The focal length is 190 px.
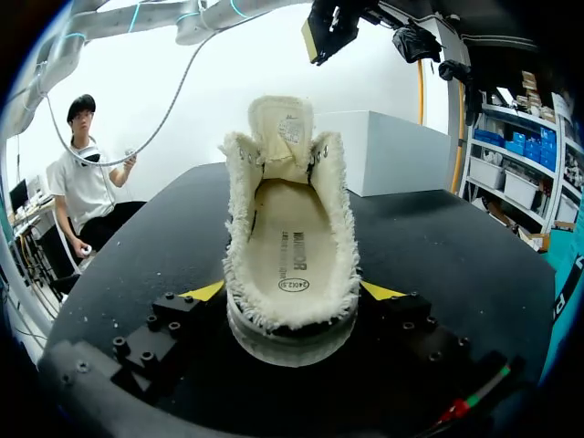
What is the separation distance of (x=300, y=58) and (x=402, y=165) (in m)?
1.338

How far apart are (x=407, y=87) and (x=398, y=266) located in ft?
6.193

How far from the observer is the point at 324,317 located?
2.45 inches

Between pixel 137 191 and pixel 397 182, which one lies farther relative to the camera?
pixel 137 191

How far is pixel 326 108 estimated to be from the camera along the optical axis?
4.194ft

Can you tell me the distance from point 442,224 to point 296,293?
0.245 m

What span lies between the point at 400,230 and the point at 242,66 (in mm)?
1466

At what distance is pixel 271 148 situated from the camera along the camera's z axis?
150 millimetres

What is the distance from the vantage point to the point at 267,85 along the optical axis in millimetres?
1132

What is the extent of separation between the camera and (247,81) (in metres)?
1.091

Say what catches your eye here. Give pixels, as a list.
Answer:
- cream insole (290, 251)

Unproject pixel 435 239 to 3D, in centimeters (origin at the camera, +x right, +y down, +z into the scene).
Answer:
(16.9, 2.7, 18.0)

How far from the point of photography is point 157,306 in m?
0.063

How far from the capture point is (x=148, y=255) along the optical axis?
15.4 cm

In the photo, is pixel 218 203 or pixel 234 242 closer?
pixel 234 242

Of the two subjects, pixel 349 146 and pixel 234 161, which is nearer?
pixel 234 161

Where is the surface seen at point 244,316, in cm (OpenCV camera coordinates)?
(-2.0, 4.0, 6.8)

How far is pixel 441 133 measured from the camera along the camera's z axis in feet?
0.994
